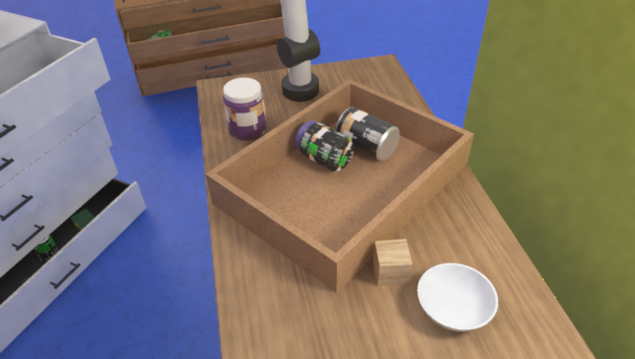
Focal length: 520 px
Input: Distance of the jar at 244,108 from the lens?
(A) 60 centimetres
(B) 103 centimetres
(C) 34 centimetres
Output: (B)
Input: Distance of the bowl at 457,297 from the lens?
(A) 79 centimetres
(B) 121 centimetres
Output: (A)
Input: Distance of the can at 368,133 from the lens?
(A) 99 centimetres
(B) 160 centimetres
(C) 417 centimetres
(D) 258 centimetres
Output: (A)
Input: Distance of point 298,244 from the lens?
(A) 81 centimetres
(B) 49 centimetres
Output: (A)
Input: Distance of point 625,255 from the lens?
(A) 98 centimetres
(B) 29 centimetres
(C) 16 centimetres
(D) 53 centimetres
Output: (A)
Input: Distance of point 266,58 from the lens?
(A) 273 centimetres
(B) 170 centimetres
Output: (A)
